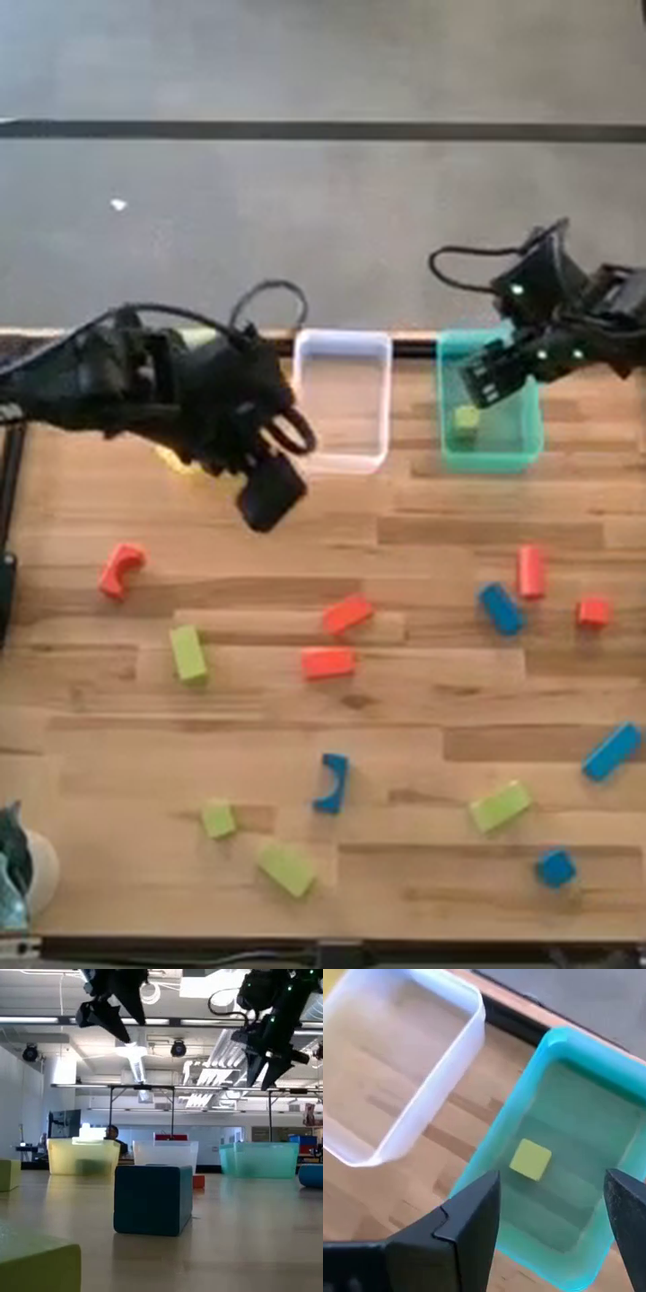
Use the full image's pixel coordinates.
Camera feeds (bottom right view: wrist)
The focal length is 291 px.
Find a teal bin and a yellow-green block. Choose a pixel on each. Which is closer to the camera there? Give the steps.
Teal bin: at (630, 1095), depth: about 29.6 cm
Yellow-green block: at (529, 1159), depth: about 26.6 cm
Comparison: 26.6 < 29.6
Closer to the camera: yellow-green block
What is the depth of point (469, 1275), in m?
0.068
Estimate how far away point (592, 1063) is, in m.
0.282
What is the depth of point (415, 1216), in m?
0.294
